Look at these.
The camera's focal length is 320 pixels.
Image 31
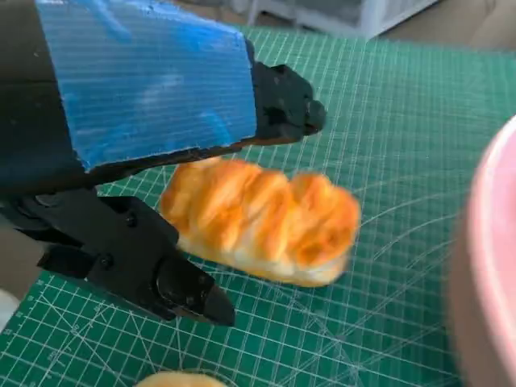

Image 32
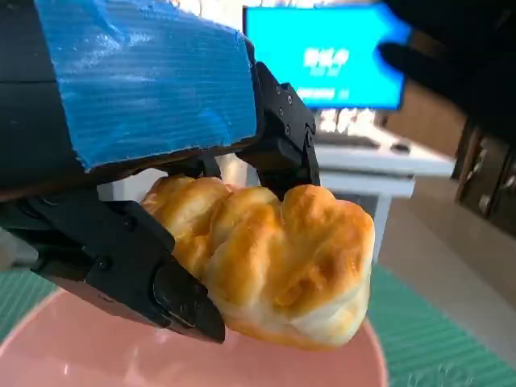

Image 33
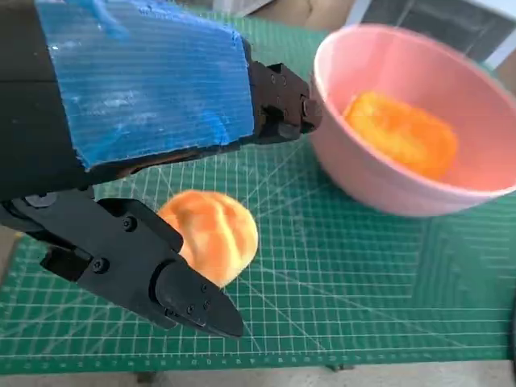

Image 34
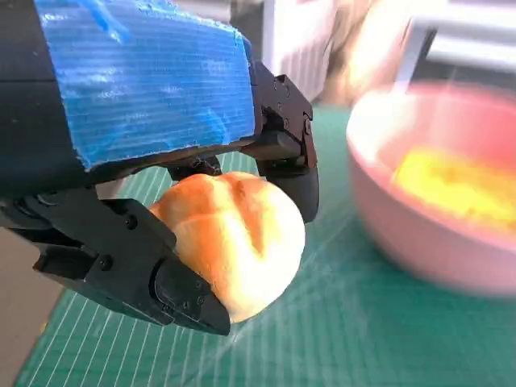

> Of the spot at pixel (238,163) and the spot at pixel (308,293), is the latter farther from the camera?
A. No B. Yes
A
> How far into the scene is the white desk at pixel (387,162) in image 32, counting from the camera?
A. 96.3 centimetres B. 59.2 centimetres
A
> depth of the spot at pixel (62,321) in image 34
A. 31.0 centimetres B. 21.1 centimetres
B
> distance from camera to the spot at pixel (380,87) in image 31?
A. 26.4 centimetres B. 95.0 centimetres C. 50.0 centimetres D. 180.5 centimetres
A
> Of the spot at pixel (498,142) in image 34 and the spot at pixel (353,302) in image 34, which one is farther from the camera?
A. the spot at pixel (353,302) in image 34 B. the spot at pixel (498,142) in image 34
B
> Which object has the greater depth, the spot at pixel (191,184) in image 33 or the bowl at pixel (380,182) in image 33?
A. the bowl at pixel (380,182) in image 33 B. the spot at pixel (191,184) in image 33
B
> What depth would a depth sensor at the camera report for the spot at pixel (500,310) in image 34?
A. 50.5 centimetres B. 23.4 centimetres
B
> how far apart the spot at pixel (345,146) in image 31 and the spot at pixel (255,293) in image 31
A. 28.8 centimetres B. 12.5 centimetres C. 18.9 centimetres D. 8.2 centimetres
B
